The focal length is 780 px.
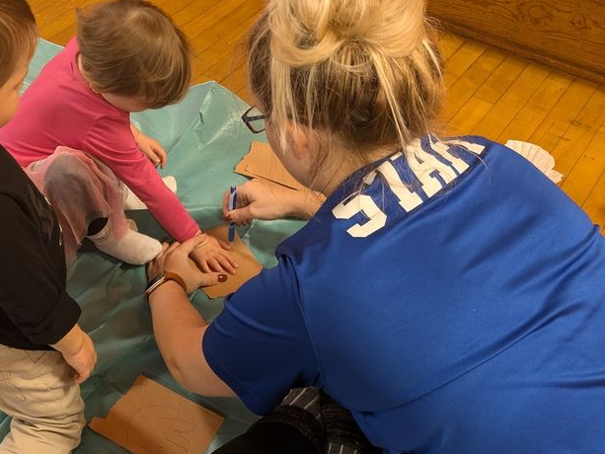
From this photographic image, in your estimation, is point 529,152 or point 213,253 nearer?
point 213,253

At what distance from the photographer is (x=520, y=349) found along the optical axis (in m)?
0.86

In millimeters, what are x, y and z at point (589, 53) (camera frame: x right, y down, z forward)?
(813, -496, 2301)

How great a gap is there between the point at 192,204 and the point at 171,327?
1.64 ft

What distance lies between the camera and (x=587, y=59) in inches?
91.2

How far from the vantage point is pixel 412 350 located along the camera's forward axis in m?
0.86

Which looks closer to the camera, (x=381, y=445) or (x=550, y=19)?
(x=381, y=445)

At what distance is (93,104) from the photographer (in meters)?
1.39

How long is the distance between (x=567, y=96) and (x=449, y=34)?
411 millimetres

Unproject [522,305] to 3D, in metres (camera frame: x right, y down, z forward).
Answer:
(0.23, 0.08, 0.87)

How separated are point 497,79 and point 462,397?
5.35ft

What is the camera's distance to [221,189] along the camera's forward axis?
1848 millimetres

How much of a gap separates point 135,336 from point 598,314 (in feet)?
3.01

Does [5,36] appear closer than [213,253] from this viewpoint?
Yes

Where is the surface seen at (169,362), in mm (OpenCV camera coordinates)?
(-224, 226, 1307)

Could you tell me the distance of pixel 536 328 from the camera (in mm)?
871

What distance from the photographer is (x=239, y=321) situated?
102cm

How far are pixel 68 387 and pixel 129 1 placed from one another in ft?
2.17

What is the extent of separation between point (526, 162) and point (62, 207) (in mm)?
842

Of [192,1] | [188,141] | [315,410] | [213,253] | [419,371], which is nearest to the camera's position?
[419,371]

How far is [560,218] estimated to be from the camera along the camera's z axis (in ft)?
3.14

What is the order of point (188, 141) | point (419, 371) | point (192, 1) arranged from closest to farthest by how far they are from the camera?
point (419, 371), point (188, 141), point (192, 1)

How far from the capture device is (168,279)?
1.46 metres
